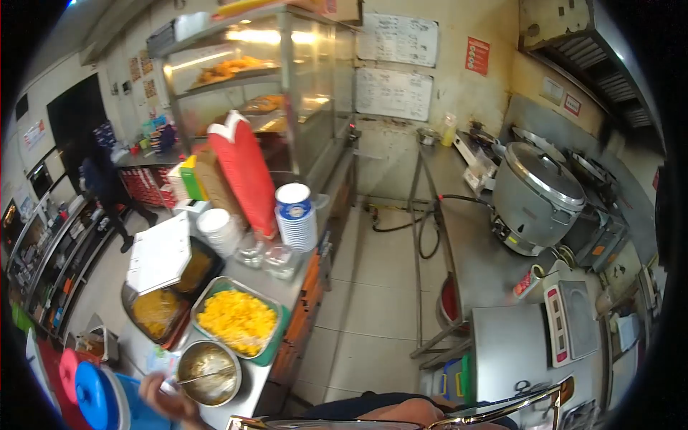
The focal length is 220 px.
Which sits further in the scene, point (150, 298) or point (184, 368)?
point (150, 298)

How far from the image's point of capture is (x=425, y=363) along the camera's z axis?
0.95 metres

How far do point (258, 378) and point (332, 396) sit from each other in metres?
0.76

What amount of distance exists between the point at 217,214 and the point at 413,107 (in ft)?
4.87

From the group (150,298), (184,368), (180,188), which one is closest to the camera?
(184,368)

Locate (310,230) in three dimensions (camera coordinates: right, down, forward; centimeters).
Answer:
(-9.0, 4.9, 79.7)

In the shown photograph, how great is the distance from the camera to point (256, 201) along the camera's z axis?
0.70 m

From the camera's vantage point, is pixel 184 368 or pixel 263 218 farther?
pixel 263 218

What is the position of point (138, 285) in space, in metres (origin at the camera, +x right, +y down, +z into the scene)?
(-0.637, 0.220, 0.470)

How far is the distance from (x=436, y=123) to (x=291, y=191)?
1338 mm

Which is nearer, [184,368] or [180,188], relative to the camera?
[184,368]

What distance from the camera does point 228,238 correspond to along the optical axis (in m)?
0.75

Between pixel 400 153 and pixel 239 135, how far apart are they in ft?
4.55

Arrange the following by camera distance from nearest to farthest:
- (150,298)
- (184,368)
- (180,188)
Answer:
(184,368), (150,298), (180,188)

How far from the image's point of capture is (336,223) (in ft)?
5.81

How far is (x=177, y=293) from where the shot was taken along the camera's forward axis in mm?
609

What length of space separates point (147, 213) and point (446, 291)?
3.06m

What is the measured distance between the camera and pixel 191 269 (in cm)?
67.5

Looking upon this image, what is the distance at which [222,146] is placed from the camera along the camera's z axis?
54.7 cm

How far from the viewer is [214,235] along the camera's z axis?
0.73 meters

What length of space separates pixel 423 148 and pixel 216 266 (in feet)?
5.04

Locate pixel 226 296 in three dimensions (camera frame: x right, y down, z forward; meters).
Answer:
(-0.361, 0.261, 0.633)

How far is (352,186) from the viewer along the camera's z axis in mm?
1951
